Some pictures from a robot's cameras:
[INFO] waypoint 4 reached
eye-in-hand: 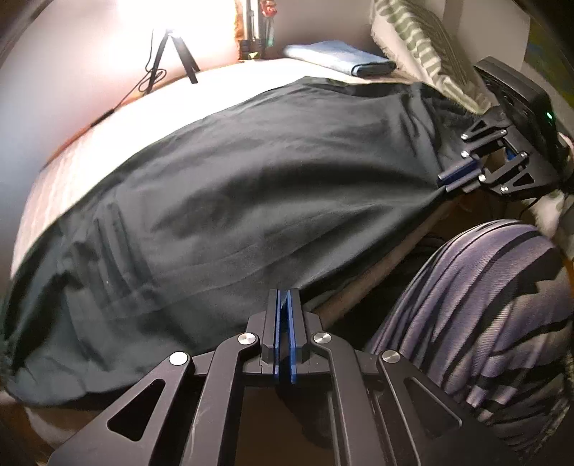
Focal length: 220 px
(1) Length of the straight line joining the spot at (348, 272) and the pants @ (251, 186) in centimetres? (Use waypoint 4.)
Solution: 9.3 cm.
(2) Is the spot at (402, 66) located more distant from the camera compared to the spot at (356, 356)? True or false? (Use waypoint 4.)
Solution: True.
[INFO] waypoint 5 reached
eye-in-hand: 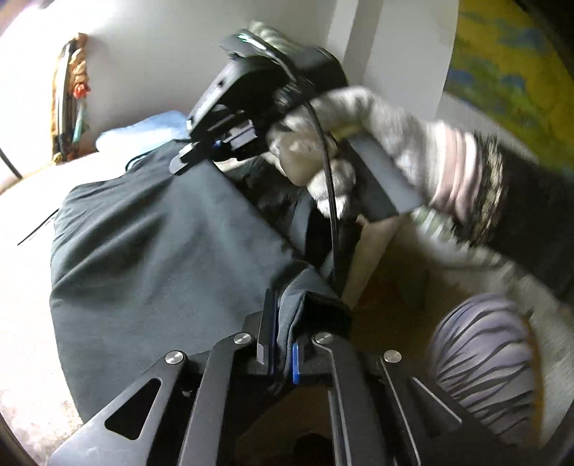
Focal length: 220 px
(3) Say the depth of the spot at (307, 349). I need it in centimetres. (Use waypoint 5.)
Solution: 7.4 cm.
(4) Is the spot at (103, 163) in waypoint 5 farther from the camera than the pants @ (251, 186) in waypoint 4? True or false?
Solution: True.
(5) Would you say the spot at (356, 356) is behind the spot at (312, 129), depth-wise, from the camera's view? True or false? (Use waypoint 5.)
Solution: False.
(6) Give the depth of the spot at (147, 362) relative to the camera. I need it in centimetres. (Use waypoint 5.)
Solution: 9.9 cm.
